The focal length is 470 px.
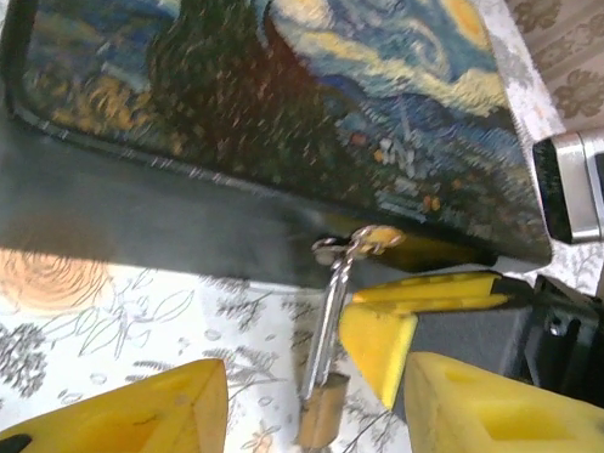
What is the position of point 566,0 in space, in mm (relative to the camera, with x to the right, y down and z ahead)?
(362, -308, 622)

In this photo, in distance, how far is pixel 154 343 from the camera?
18.7 cm

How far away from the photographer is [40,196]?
0.421 feet

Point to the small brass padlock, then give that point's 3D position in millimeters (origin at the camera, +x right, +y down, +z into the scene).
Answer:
(320, 412), at (7, 74, 192)

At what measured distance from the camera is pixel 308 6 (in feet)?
0.588

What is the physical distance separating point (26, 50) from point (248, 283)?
14.0cm

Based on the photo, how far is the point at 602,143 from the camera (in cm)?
15.5

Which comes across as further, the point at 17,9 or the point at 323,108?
the point at 323,108

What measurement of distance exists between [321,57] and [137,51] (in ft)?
0.237

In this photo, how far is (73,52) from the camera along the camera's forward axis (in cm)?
11.2

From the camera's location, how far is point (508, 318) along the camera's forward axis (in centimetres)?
15.2

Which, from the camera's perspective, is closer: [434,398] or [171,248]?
[434,398]

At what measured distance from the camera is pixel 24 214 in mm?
139

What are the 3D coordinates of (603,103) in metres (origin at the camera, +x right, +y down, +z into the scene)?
(0.394, -0.160, 0.602)

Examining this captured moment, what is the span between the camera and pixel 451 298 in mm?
188

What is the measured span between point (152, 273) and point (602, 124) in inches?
24.87

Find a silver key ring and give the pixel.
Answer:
(357, 238)

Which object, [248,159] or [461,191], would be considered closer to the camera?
[248,159]

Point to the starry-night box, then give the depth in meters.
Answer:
[280, 72], 0.156 meters

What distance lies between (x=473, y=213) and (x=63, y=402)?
170 mm
